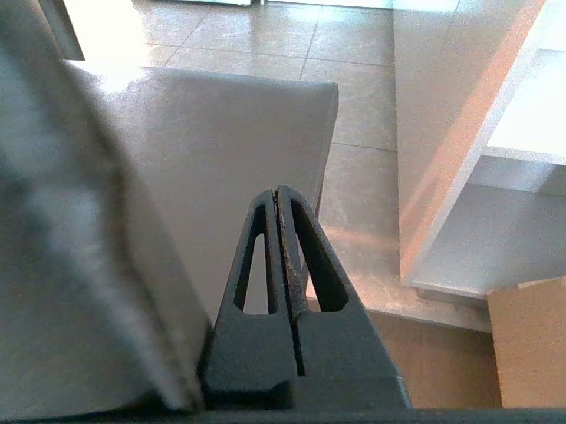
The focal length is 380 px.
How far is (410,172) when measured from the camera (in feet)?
3.133

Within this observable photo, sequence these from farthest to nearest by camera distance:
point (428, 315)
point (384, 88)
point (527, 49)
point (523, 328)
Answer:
point (384, 88) > point (428, 315) > point (523, 328) > point (527, 49)

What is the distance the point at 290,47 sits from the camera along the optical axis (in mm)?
1792

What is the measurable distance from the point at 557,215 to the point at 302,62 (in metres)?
1.161

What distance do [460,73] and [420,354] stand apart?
55.1cm

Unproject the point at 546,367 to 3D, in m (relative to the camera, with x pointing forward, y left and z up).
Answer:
(0.607, -0.399, -0.237)

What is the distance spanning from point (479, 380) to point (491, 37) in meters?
0.628

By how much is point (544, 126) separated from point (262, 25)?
1.677 metres

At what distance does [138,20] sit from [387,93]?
141.2cm

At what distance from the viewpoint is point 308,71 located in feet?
5.381

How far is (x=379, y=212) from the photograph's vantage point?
3.599 feet

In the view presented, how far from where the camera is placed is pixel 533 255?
853 millimetres

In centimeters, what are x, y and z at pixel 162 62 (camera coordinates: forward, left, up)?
(168.2, 55.0, 68.3)

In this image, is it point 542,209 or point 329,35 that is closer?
point 542,209

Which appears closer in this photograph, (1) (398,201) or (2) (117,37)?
(1) (398,201)

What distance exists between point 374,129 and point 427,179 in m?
0.627

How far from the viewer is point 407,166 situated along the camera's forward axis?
3.288 feet

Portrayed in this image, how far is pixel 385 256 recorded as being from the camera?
0.989 meters

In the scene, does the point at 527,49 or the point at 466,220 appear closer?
the point at 527,49

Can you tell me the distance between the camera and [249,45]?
71.12 inches

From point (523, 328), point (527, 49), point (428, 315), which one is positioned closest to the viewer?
point (527, 49)

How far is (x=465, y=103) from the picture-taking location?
0.618 meters

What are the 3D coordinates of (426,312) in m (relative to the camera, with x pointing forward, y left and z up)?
(0.878, -0.320, -0.226)
